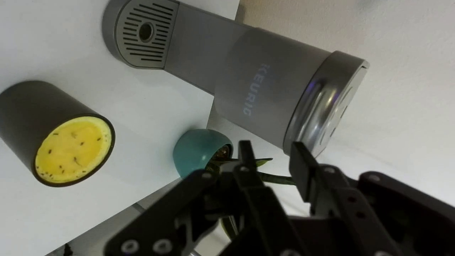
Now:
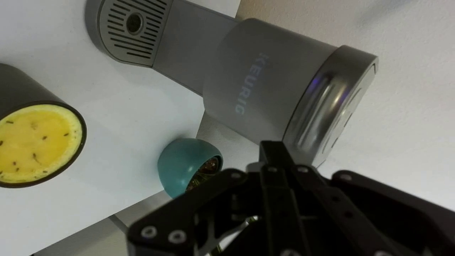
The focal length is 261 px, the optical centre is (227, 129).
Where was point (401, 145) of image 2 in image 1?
[402, 124]
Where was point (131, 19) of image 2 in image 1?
[143, 28]
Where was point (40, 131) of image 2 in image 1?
[78, 139]
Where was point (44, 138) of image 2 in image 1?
[81, 143]
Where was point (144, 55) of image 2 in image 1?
[156, 59]
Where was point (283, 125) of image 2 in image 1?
[284, 124]
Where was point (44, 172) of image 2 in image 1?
[84, 172]
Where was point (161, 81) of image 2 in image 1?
[171, 79]
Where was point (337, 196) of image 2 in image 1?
on the gripper
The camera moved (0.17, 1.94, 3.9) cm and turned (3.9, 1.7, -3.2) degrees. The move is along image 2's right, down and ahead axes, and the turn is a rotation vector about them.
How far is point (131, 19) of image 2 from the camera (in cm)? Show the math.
Match in image 1: (143, 28)
Lens distortion: small
Corrected for the turn = (143, 28) rotated by (-3.9, -1.7, 3.2) degrees = (142, 42)
Shift in y = 42 - 19 = 23 px
Pixels from centre = 42 - 129 = -87 px
Depth = (focal length · move down - pixels from centre · move ahead) / shift = (261 · 1.94 - (-87) · 3.9) / 23 = (506.34 - (-339.3)) / 23 = 845.64 / 23 = 36.8 cm
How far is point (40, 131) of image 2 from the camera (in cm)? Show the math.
Match in image 1: (78, 139)
Lens distortion: small
Corrected for the turn = (78, 139) rotated by (-3.9, -1.7, 3.2) degrees = (66, 148)
Shift in x = 66 - 40 = 26 px
Pixels from centre = 66 - 227 = -161 px
Depth = (focal length · move right - pixels from centre · move ahead) / shift = (261 · 0.17 - (-161) · 3.9) / 26 = (44.37 - (-627.9)) / 26 = 672.27 / 26 = 25.9 cm
